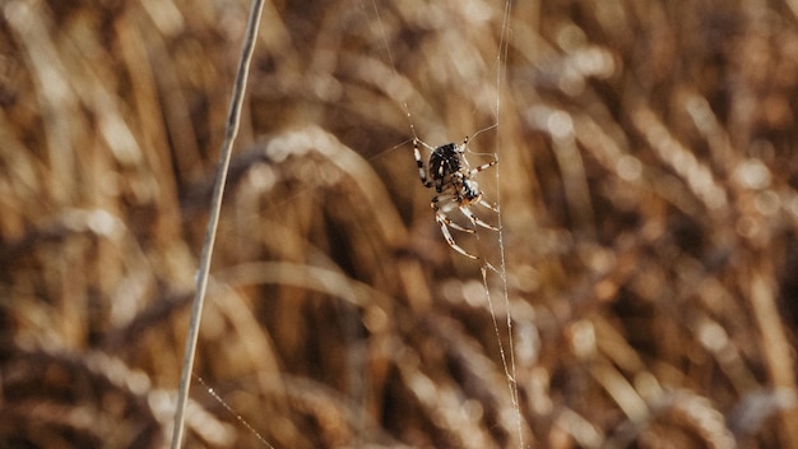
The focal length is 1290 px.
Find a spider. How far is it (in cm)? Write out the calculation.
Position in the image: (453, 188)
Opposite edges: (439, 147), (476, 258)
Size in the image = sqrt((476 - 439)^2 + (258 - 147)^2) = 117 px
Actual size ≈ 2.3 cm
Distance = focal length * actual size / size in the image = 1290 * 2.3 / 117 = 25.4 cm
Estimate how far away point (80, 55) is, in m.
0.29
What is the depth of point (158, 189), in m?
0.27
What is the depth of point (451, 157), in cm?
25.3
